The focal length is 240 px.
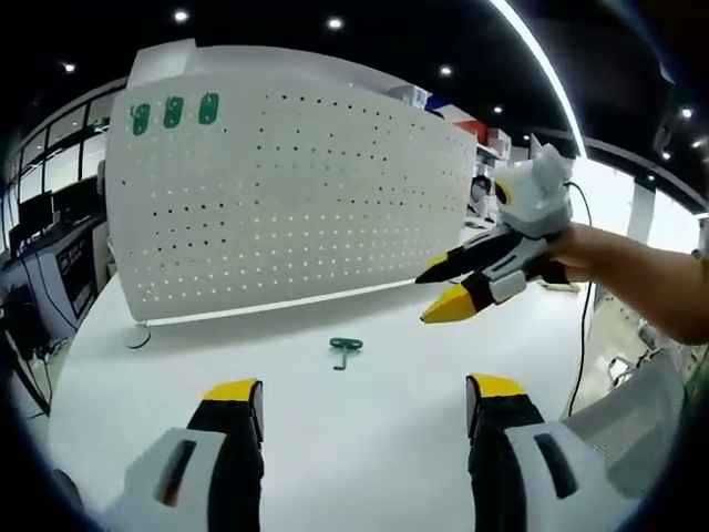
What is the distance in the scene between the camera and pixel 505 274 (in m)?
0.17

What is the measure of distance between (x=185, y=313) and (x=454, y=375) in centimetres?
41.6

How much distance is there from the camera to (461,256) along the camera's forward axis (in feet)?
0.81

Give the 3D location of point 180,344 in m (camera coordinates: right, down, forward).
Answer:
(-0.262, 0.106, 0.253)

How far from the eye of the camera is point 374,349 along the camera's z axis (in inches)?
12.58

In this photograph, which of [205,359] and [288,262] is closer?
[205,359]

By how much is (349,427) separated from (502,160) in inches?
200.79

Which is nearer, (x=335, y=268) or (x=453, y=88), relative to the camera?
(x=335, y=268)

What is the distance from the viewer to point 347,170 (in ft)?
1.12

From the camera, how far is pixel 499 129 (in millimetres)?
3666

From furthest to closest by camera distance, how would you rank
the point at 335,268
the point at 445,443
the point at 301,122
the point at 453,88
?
the point at 453,88
the point at 335,268
the point at 301,122
the point at 445,443

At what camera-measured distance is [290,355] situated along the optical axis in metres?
0.29

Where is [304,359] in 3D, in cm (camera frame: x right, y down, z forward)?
(-7.4, 11.5, 28.4)

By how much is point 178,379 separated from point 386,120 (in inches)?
19.21

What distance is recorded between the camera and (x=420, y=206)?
0.45 metres

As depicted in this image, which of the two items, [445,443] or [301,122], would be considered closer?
[445,443]

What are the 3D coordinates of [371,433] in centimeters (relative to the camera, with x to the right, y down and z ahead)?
(1.1, 16.6, 19.7)

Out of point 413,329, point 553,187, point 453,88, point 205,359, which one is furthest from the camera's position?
point 453,88

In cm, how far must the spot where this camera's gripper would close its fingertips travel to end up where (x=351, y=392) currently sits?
15.2

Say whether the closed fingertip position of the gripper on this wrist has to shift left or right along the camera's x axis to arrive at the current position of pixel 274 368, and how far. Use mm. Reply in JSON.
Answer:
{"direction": "left", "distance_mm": 105}

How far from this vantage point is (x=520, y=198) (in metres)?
0.16

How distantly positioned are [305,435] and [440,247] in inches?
18.78

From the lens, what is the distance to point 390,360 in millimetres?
300

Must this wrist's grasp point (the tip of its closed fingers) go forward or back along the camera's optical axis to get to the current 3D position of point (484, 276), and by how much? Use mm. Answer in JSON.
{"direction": "forward", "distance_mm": 55}

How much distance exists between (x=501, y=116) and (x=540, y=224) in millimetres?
5027

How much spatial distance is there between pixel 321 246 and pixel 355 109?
231mm

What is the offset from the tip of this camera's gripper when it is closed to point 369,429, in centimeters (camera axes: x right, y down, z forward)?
(1.2, 11.2, 7.7)
